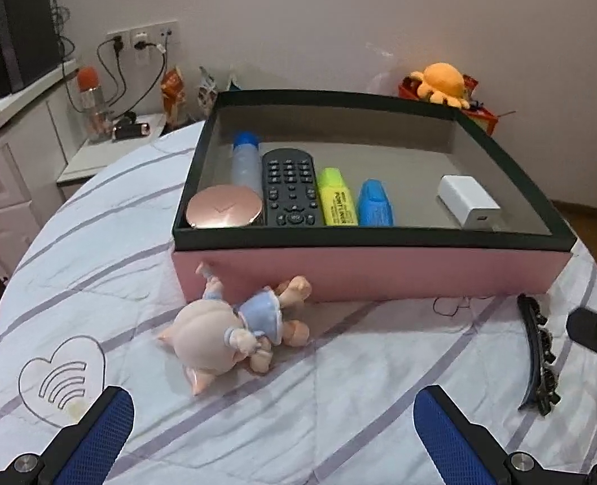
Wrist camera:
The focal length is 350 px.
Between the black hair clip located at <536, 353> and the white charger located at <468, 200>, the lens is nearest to the black hair clip.
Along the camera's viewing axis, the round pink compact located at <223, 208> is 19.3 centimeters out.
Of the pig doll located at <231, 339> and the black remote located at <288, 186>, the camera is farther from the black remote.
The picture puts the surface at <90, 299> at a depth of 19.8 centimeters.
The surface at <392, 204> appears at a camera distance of 29.1 centimeters.
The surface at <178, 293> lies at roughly 21.0 centimeters from the camera.
